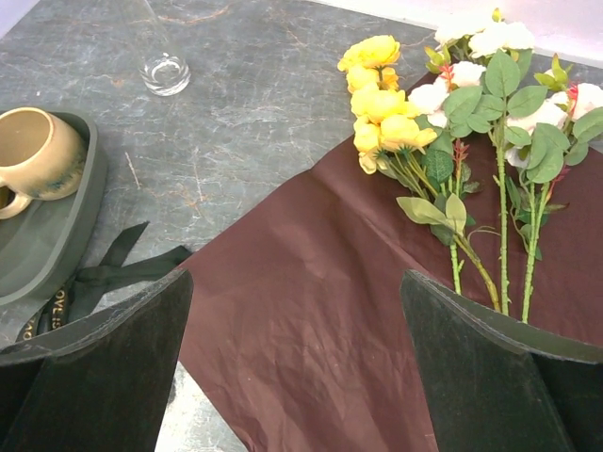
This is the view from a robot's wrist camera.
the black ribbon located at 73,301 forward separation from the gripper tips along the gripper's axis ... 13 centimetres.
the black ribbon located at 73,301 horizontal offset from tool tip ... Left: 26 centimetres.
